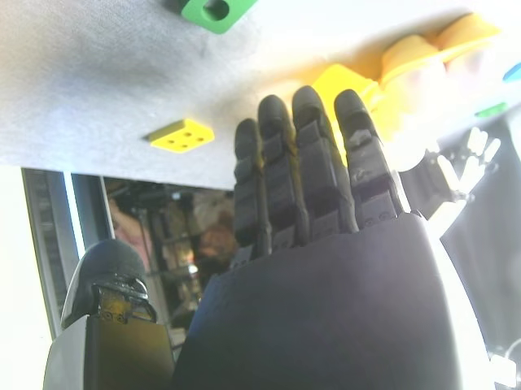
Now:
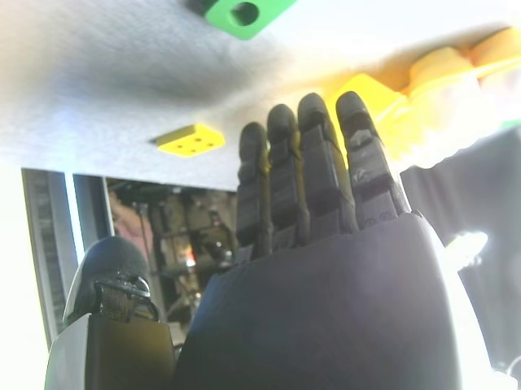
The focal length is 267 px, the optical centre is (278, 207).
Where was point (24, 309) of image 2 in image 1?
[30, 309]
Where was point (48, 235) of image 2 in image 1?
[50, 237]
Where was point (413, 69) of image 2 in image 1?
[384, 57]
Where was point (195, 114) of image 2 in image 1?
[183, 109]
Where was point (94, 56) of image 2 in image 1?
[86, 55]
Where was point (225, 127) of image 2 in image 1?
[214, 122]
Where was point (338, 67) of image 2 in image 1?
[313, 59]
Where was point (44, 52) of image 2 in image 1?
[41, 52]
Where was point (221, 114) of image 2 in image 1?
[208, 108]
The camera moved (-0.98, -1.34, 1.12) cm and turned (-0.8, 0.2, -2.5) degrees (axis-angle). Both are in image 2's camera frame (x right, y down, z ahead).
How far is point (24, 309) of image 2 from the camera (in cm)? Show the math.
In image 1: (30, 309)
Lens distortion: too large to triangulate
Depth ≈ 29.8 cm
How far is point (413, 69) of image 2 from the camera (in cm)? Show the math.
In image 1: (384, 57)
Lens distortion: small
Corrected for the turn = (384, 57) rotated by (0.8, -0.2, 2.5) degrees = (390, 57)
Disparity in x = 390 − 413 = -23 px
Pixels from centre = 390 − 278 = 112 px
Depth = (focal length × move right − pixels from centre × move ahead) / disparity = (267 × (-0.98) − 112 × 1.12) / (-23) = (-261.66 − 125.44) / (-23) = -387.1 / (-23) = 16.8 cm
